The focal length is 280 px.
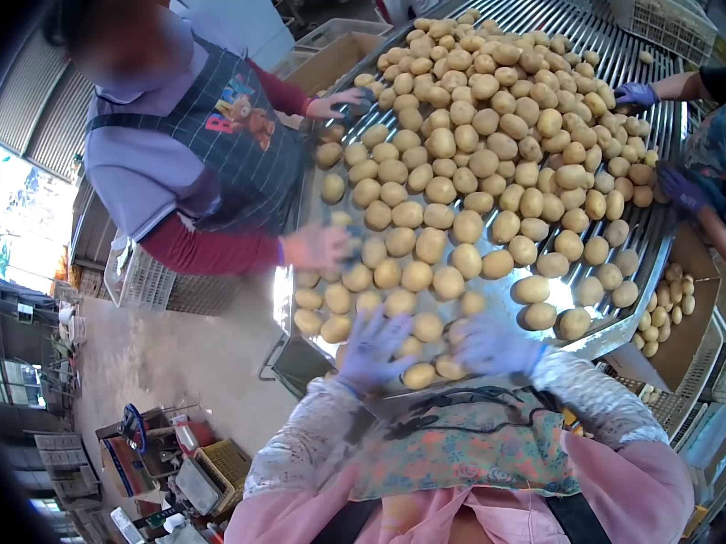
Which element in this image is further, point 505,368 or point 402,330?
point 402,330

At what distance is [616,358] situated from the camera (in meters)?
0.523

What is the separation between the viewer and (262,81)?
0.537m

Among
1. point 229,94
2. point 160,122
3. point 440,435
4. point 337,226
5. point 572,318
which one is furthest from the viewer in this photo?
point 337,226

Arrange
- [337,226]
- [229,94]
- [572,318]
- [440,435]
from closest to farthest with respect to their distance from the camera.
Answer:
[440,435]
[229,94]
[572,318]
[337,226]

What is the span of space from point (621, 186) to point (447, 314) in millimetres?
519

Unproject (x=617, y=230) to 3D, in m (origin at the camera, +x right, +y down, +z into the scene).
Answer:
(0.547, -0.087, 0.411)

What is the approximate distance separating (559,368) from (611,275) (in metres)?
0.232

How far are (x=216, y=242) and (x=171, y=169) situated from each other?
0.530ft

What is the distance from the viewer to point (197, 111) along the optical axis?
0.351 metres

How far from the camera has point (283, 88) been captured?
55.9 centimetres

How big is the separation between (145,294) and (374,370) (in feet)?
3.866

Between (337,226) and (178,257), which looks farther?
(337,226)

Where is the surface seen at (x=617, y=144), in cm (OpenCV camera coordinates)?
(58.8, -29.9, 39.3)

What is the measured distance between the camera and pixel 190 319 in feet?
5.750

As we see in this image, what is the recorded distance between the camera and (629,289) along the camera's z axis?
37.8 cm

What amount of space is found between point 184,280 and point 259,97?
113.6 centimetres

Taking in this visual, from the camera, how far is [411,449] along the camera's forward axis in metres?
0.260

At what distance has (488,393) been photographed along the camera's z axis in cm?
41.9

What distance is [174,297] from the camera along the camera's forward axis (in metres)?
1.263

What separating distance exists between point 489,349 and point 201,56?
72.6 cm

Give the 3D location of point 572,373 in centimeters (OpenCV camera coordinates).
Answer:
(32.3, 16.4, 32.5)
